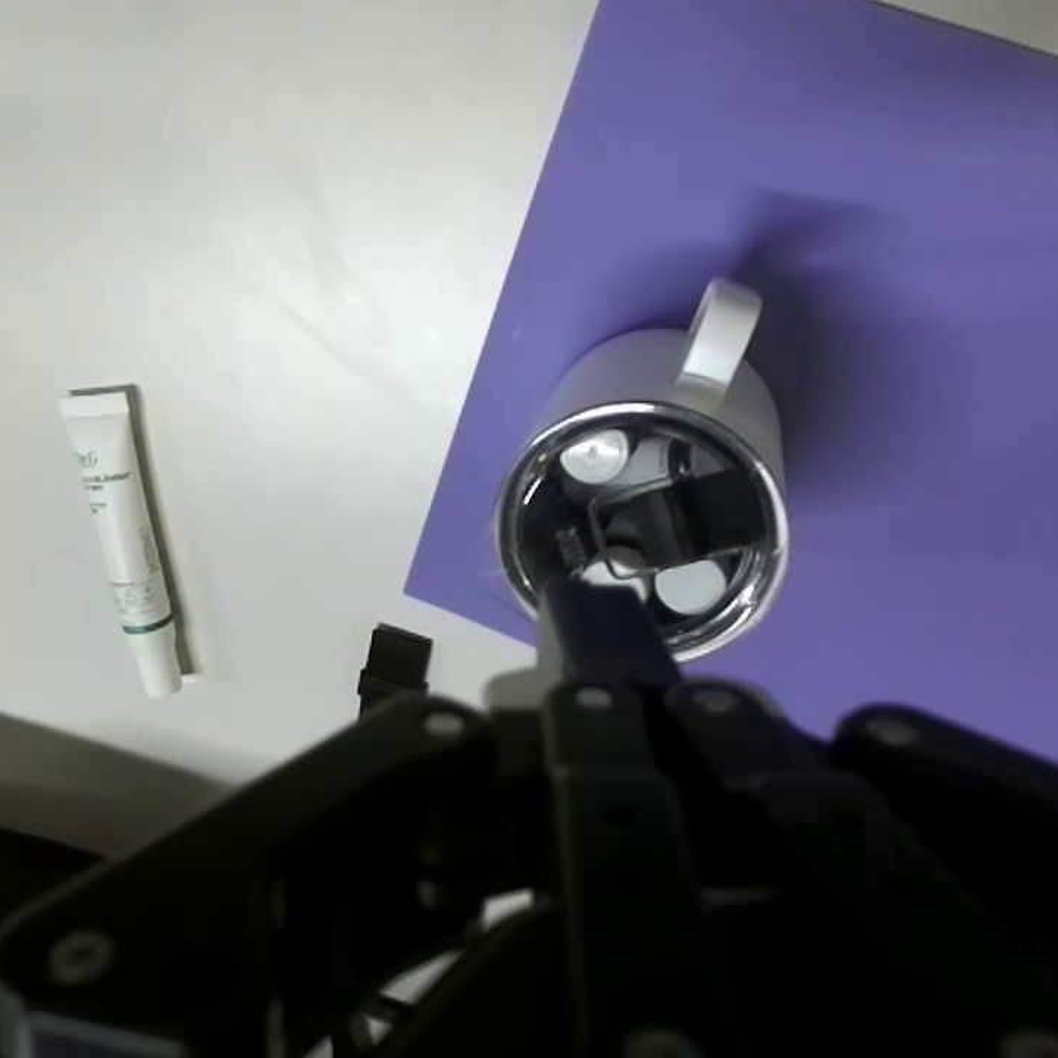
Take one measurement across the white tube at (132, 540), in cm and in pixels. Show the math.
Physical size ≈ 14.4 cm
Endpoints: (91, 392), (174, 692)
Size in pixels = √((174 - 91)² + (692 - 392)²) = 311 px
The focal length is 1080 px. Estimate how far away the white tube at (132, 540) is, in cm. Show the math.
Distance from the camera = focal length · physical size / size in pixels = 1080 · 14.4 / 311 = 50.0 cm
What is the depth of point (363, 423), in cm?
44.1
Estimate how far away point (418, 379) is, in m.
0.43
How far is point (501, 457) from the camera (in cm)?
42.8
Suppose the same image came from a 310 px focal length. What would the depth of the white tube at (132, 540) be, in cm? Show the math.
Distance from the camera = focal length · physical size / size in pixels = 310 · 14.4 / 311 = 14.4 cm
